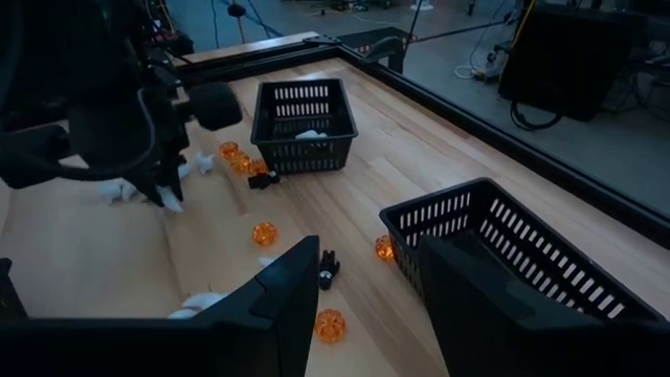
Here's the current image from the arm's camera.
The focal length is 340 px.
Work out how far left or right the basket @ (x=300, y=106) is from the claw. (in millimeters) No need to be exact.
Just about 63 millimeters left.

How far past the fingertips, in the pointing direction, is the basket @ (x=300, y=106)? (in millimeters) No need to be exact.
367 millimeters ahead.

